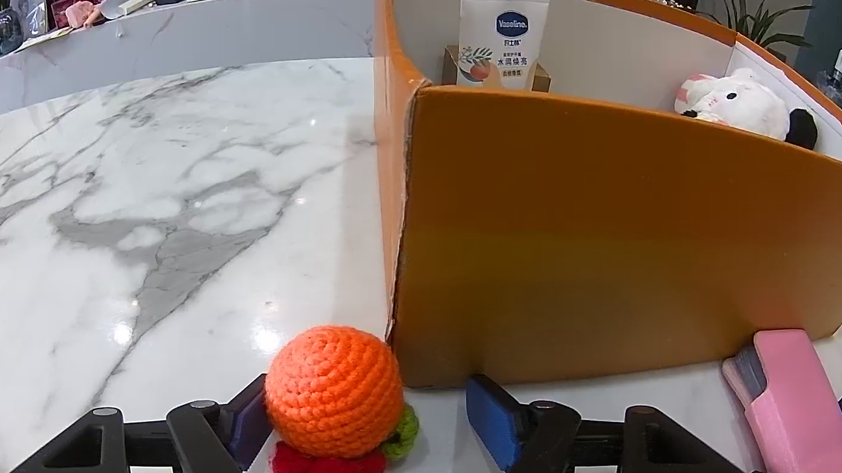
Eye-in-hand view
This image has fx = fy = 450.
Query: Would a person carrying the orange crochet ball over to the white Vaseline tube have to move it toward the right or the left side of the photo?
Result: Right
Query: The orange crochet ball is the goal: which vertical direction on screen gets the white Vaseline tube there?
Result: Down
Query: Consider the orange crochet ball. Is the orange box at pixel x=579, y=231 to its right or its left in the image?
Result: Right
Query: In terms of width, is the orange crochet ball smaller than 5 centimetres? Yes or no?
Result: Yes
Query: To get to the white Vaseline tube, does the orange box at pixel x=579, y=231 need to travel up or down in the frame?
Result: Up
